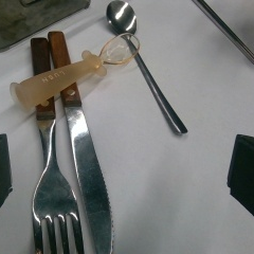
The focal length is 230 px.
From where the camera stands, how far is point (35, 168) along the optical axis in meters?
0.13

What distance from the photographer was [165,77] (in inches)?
8.65

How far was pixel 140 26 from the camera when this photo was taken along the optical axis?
0.903ft

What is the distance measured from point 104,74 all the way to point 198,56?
0.384 ft

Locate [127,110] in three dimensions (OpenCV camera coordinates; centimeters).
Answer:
(0.0, -1.3, 18.1)

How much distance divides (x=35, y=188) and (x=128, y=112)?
0.09 m

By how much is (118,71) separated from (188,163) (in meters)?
0.10

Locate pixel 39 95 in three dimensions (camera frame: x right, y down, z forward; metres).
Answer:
(-0.057, -0.020, 0.144)

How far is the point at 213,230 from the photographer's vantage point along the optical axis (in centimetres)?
13.5

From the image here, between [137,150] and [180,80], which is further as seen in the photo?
[180,80]

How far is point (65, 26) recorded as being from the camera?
0.24m

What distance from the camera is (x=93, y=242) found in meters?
0.12

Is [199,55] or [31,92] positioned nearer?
[31,92]

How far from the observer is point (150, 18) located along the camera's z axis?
0.971 feet

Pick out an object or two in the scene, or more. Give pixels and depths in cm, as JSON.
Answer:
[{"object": "fork", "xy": [50, 195], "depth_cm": 12.3}]

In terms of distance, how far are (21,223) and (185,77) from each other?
0.606ft

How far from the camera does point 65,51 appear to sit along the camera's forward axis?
0.653ft

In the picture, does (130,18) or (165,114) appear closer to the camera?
(165,114)
